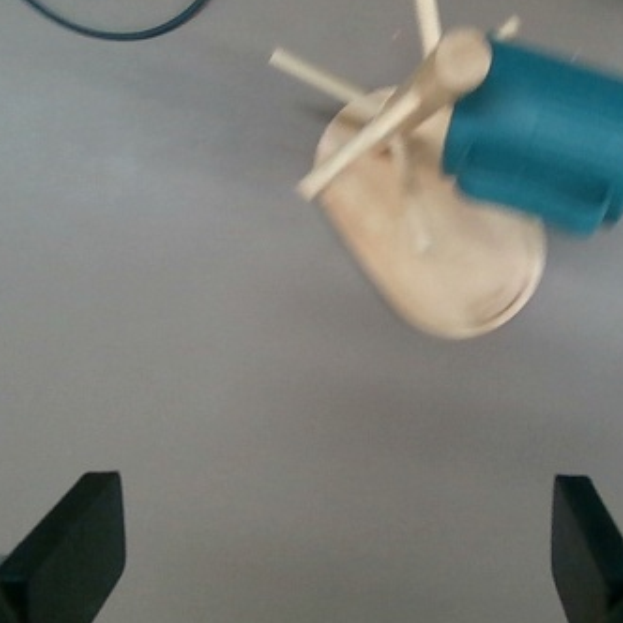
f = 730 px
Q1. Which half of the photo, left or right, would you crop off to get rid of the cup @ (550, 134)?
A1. right

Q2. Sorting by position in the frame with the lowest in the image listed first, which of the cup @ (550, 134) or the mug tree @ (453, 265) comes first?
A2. the mug tree

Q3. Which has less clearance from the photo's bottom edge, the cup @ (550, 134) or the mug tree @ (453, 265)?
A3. the mug tree

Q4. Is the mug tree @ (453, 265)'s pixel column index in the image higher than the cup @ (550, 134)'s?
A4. no

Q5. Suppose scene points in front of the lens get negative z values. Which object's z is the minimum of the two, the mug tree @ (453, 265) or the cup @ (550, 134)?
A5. the mug tree

